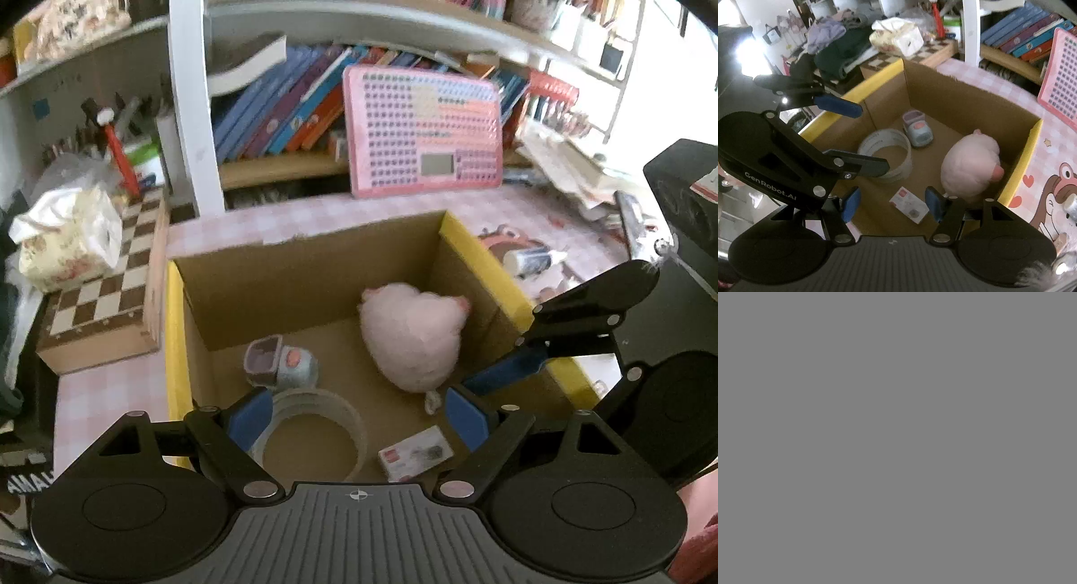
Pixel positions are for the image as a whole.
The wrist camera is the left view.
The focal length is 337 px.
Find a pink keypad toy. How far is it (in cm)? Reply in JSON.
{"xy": [425, 131], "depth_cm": 49.4}
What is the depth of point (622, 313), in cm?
13.0
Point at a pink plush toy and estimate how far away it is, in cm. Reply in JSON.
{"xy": [413, 337], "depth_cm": 24.8}
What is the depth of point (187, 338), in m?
0.208
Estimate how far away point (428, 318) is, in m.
0.252
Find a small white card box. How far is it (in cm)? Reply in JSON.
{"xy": [417, 454], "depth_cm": 24.2}
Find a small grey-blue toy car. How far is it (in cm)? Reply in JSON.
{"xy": [280, 361], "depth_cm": 25.7}
